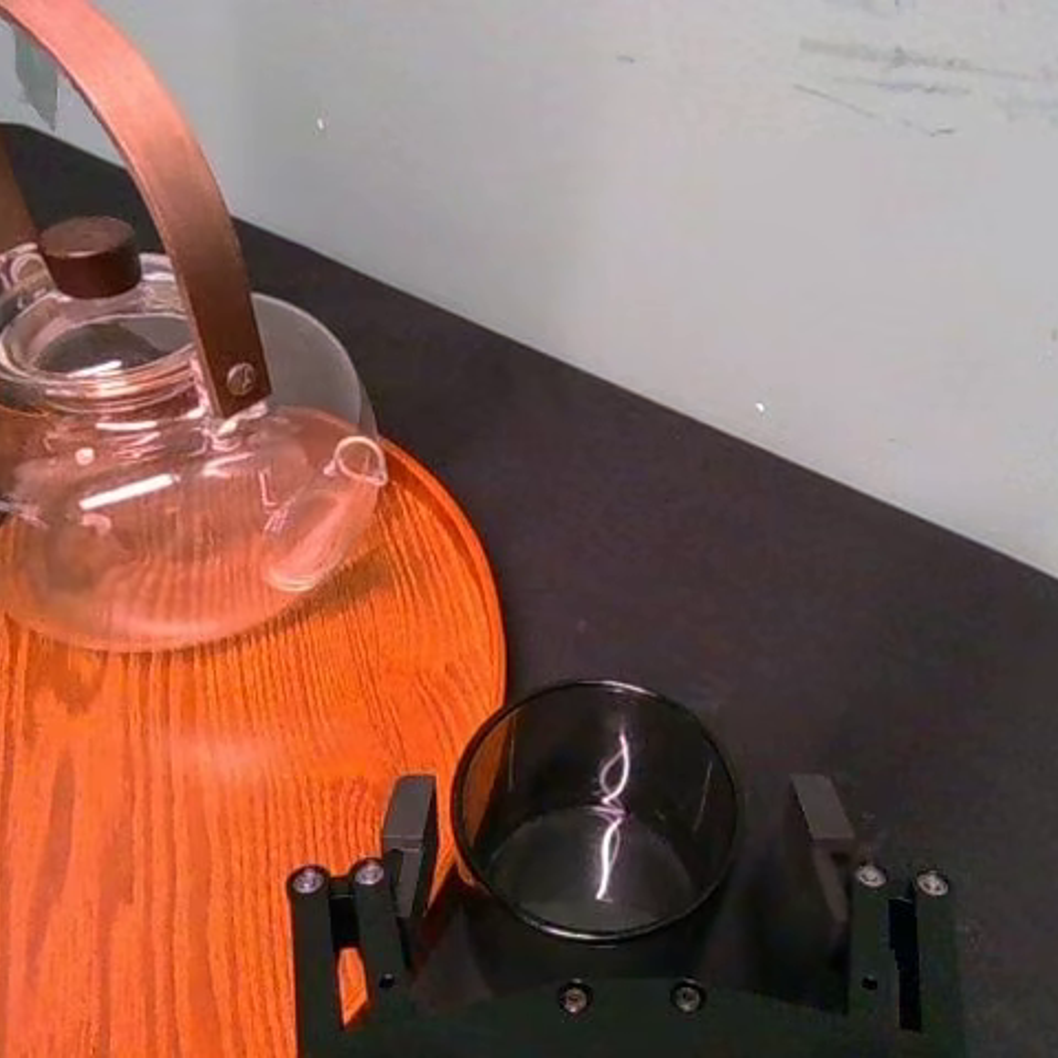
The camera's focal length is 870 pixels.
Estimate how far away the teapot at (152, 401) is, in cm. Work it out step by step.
Actual size ≈ 16.7 cm
Opposite edges: (140, 56), (162, 649)
Size in the image = √((162 - 140)² + (649 - 56)²) = 593 px
Distance from the camera = focal length · actual size / size in the image = 870 · 16.7 / 593 = 24.5 cm
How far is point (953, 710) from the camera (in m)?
0.286
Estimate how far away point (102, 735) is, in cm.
26.6
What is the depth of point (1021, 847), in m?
0.249
